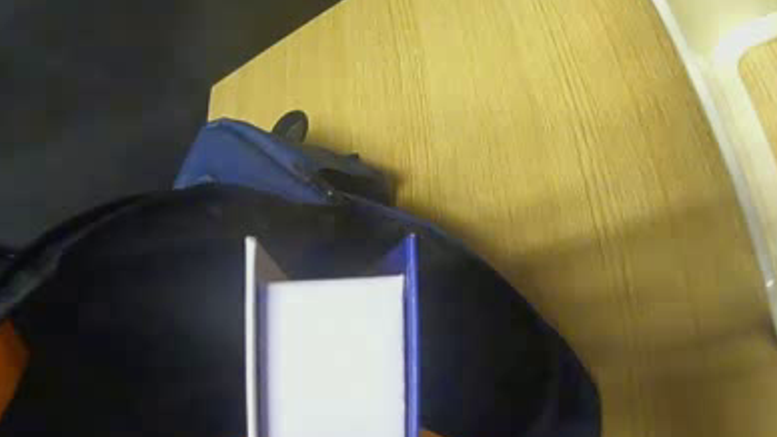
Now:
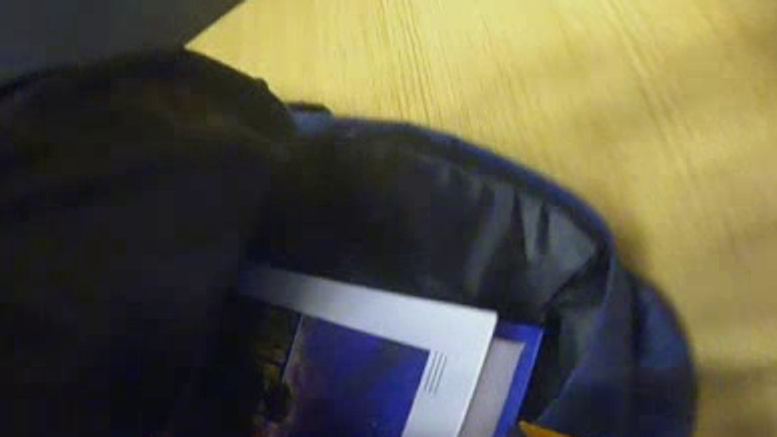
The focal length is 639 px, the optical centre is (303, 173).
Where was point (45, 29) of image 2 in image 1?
[118, 64]
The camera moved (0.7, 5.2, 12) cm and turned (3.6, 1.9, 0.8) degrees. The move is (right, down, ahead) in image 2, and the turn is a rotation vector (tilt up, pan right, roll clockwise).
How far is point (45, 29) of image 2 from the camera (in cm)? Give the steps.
In image 1: (118, 64)
Lens distortion: too large to triangulate
Depth by eye ≈ 47.2 cm
